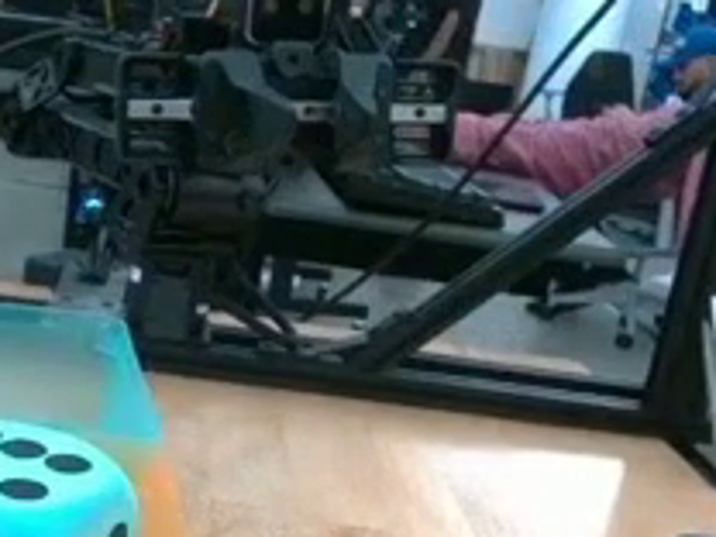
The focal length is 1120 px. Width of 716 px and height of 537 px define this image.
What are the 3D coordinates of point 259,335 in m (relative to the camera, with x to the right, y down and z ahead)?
(-0.072, 0.049, 0.796)

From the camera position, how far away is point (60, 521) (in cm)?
34.5

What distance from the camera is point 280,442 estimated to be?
666 millimetres

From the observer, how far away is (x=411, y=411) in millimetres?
771

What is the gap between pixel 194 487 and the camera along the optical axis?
579 millimetres

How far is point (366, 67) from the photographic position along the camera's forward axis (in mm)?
598

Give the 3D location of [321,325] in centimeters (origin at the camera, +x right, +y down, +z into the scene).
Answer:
(-3.2, 4.8, 93.2)

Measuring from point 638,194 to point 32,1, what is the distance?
65.6 centimetres

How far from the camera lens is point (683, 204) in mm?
856

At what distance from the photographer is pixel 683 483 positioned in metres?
0.732

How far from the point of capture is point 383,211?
1.141 meters

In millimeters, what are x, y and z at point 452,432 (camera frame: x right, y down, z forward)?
(60, 109, 748)

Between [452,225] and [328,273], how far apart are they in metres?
0.128

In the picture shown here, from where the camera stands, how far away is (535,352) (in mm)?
942

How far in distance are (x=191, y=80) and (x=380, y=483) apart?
24.6cm

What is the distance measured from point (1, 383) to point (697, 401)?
0.474m
